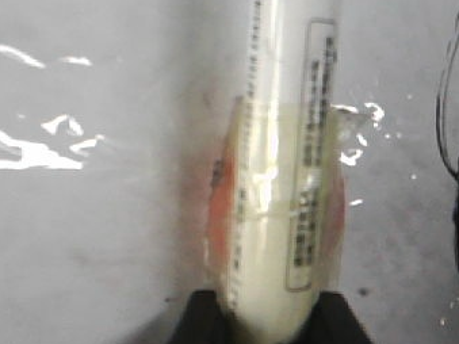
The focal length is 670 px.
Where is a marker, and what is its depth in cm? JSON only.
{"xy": [278, 270], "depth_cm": 9.9}
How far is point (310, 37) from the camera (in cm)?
9.5
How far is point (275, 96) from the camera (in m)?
0.096
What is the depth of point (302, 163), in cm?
9.8
